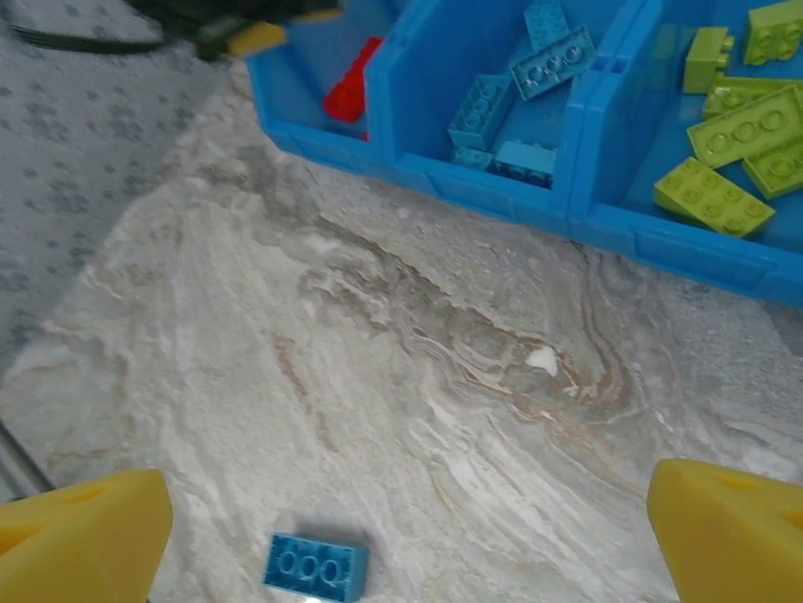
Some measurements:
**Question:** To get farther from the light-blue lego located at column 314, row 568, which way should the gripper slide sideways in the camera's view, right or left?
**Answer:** Right

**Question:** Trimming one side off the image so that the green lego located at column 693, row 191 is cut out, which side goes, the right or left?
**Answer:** Right

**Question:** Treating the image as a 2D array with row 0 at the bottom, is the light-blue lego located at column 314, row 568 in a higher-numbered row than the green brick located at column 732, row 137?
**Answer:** No

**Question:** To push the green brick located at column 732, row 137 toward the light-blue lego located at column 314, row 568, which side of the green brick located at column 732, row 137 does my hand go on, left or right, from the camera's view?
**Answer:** Right

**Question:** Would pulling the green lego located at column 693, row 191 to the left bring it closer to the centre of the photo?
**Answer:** Yes

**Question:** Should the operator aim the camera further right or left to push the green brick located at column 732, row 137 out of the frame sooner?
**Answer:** Left

